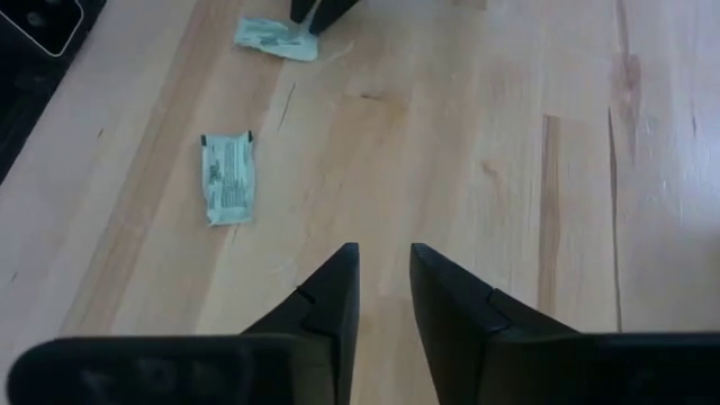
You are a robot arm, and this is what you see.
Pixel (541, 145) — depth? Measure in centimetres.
~23.2 cm
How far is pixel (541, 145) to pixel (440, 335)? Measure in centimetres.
~18.9 cm
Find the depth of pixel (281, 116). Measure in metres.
~0.234 m
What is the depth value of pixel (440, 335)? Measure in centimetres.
~8.4 cm
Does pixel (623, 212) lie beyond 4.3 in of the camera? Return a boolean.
True
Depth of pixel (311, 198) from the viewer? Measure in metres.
~0.216 m
